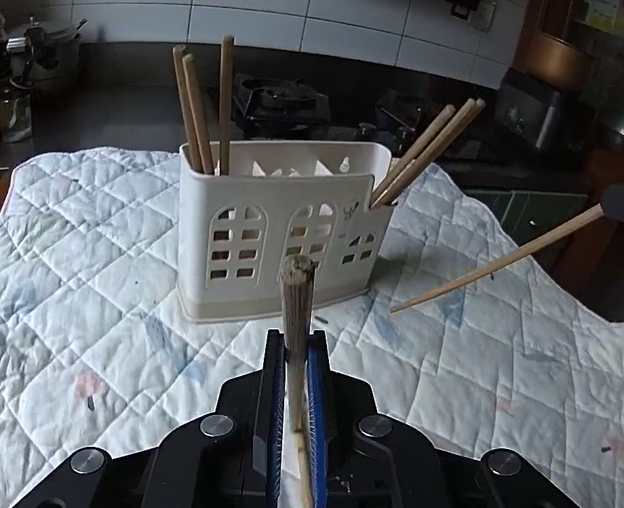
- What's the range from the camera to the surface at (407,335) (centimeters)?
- 39.4 centimeters.
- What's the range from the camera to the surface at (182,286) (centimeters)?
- 35.5 centimeters.
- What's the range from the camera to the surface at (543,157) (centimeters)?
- 106.6 centimeters.
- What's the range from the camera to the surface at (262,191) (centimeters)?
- 29.8 centimeters.
